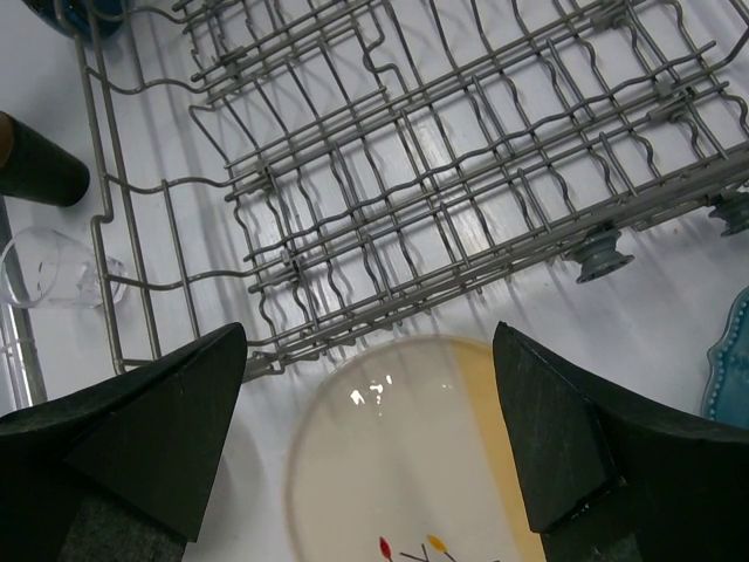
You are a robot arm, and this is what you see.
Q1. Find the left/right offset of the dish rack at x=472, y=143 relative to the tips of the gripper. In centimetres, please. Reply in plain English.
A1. The left-right offset of the dish rack at x=472, y=143 with respect to the end effector is 6.9 centimetres to the right.

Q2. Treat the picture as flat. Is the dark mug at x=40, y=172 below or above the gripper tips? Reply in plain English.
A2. The dark mug at x=40, y=172 appears above the gripper tips in the picture.

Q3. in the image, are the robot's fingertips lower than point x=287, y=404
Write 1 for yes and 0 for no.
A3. 0.

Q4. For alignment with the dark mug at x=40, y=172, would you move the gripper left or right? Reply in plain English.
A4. With the gripper as reference, the dark mug at x=40, y=172 sits to the left.

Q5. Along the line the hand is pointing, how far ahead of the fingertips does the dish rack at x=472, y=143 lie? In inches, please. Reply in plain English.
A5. Along the gripper's pointing direction, the dish rack at x=472, y=143 lies ahead of the fingertips by 8.5 inches.

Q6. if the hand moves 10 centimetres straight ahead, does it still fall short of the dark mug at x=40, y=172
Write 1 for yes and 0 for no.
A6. 1

